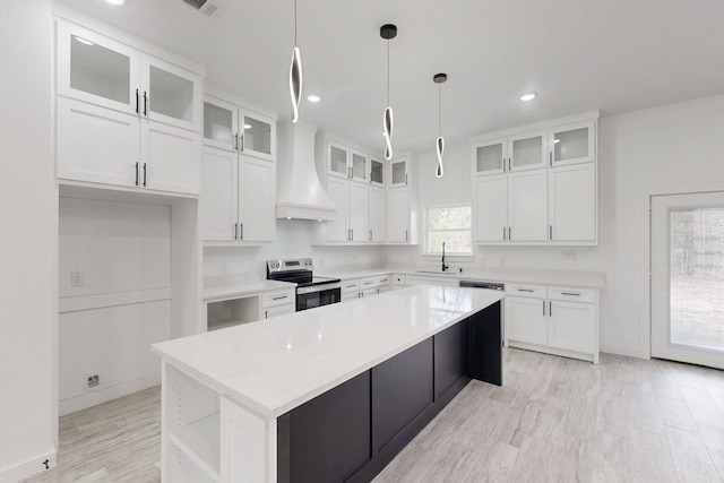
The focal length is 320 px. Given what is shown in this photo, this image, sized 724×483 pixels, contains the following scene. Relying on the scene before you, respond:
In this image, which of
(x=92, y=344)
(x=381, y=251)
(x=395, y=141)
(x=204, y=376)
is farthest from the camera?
(x=381, y=251)

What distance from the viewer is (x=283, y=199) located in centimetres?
390

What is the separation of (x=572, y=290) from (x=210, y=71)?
4485mm

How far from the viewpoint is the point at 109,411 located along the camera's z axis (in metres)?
2.67

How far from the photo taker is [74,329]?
2.65 meters

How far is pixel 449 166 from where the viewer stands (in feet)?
17.6

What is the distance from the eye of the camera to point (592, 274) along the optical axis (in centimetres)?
414

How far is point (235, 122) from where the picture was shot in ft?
11.2

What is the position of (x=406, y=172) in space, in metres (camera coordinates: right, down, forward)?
(0.77, -1.19, 5.54)

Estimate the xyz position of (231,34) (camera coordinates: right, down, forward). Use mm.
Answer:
(-977, -1548, 2406)

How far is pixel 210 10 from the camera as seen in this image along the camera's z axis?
214 cm

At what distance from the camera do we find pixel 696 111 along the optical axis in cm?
355

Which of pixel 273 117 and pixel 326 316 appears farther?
pixel 273 117

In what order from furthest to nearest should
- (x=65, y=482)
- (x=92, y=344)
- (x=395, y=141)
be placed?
(x=395, y=141)
(x=92, y=344)
(x=65, y=482)

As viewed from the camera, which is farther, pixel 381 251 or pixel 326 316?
pixel 381 251

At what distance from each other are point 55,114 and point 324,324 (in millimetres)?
2219

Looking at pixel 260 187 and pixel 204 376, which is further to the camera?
pixel 260 187

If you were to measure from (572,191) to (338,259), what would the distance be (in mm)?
3374

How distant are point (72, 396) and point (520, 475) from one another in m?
3.40

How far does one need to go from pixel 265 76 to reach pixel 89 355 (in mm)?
2894

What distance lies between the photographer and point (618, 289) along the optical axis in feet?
13.1

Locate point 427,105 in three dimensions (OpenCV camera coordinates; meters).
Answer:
(0.74, -1.54, 3.65)

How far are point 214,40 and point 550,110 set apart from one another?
358 centimetres
